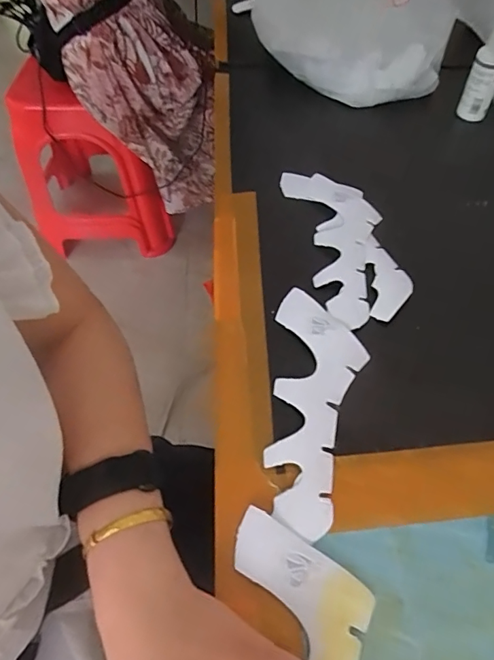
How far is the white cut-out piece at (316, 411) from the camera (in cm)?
37.8
